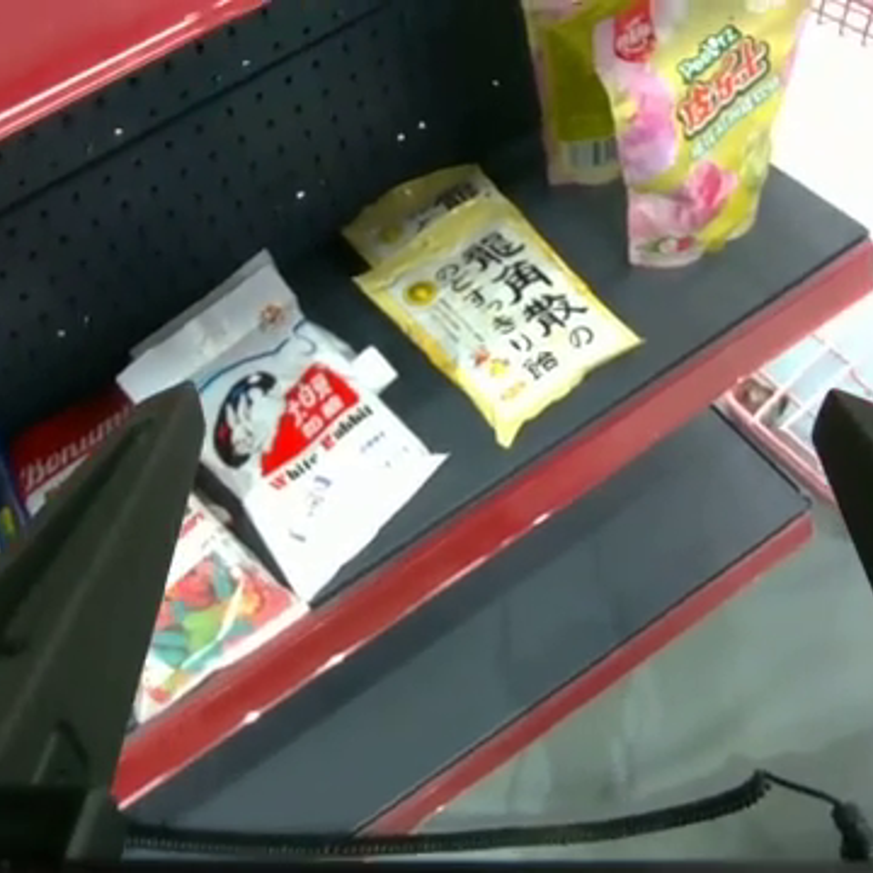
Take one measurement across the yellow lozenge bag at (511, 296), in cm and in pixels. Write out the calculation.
True span ≈ 13.0 cm
Edge pixels: (436, 364), (557, 256)
Apparent span = √((557 − 436)² + (364 − 256)²) = 162 px
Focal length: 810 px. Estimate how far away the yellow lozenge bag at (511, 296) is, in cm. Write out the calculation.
Depth = focal length × true span / apparent span = 810 × 13.0 / 162 = 65.0 cm
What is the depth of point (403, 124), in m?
0.664
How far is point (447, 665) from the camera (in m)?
0.908
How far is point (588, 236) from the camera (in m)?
0.662
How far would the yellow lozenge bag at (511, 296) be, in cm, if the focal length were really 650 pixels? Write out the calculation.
Depth = focal length × true span / apparent span = 650 × 13.0 / 162 = 52.2 cm
